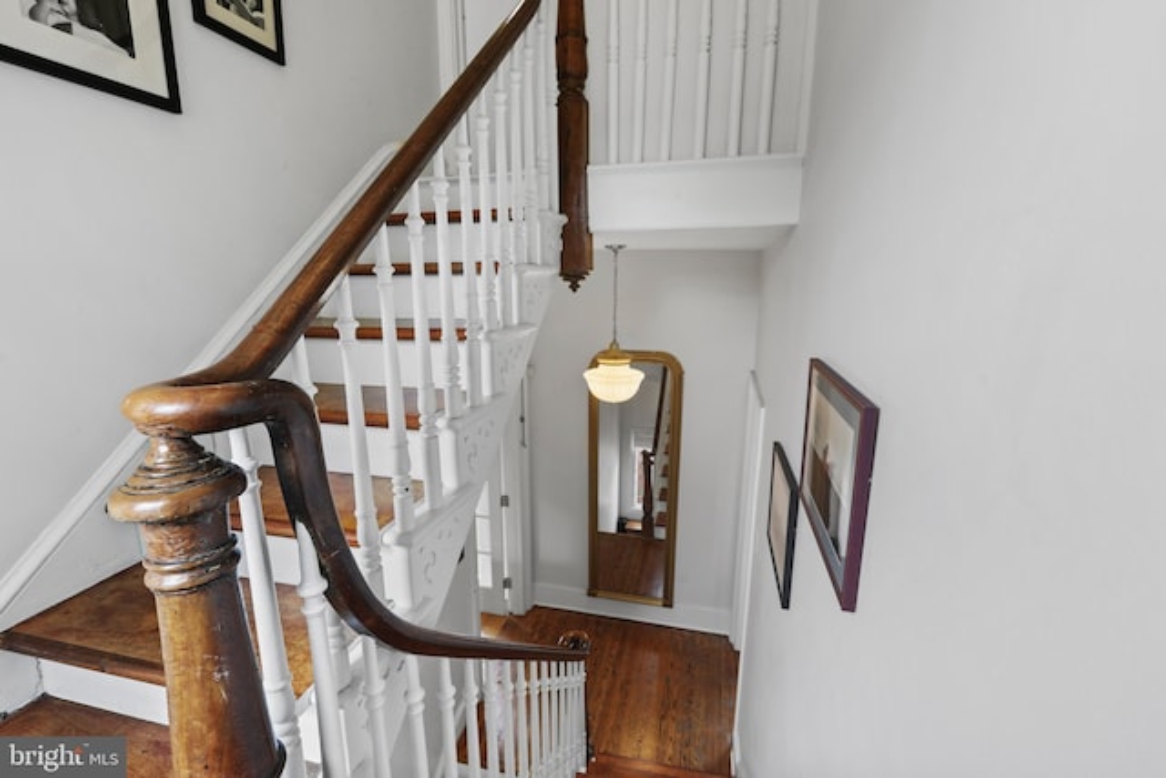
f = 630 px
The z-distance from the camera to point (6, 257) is 1.4 m.
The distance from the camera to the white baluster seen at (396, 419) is 1.3 m.
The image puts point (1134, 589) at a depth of 0.8 m.
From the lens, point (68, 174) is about 1.5 m away.
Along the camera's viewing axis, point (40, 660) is 1.3 m out.
